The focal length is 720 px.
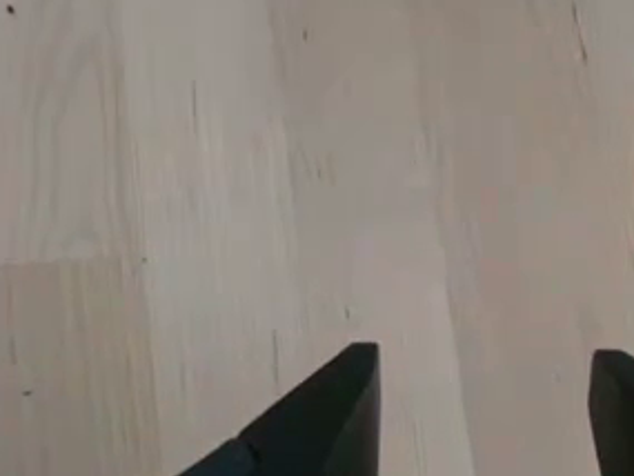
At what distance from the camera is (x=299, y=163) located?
0.238 meters

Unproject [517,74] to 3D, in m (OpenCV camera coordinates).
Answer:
(0.072, -0.059, 0.256)

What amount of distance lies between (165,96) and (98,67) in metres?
0.022

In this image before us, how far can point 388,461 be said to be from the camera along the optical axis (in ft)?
0.733

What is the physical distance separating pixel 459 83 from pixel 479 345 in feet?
0.300

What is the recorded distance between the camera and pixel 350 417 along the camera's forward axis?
84 millimetres

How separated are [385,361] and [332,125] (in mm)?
79

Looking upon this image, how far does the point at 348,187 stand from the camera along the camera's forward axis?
23.9cm

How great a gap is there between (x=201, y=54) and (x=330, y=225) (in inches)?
2.70

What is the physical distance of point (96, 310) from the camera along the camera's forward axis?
0.222 meters

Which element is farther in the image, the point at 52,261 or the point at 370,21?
the point at 370,21

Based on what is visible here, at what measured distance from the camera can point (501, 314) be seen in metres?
0.237

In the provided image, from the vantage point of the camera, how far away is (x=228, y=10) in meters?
0.246

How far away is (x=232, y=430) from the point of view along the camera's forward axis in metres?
0.219

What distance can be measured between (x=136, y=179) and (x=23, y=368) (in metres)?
0.064

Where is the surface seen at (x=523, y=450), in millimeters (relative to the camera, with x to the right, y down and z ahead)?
(68, 70, 229)

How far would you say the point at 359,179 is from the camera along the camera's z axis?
0.788 feet

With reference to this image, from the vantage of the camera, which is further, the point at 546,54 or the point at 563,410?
the point at 546,54

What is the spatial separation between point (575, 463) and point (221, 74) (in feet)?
0.567

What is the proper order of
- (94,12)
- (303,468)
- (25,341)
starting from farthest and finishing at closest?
(94,12) → (25,341) → (303,468)

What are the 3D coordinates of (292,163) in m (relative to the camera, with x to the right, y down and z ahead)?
(-0.007, -0.024, 0.238)

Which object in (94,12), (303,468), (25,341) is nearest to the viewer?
(303,468)

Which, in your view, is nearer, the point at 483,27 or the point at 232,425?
the point at 232,425
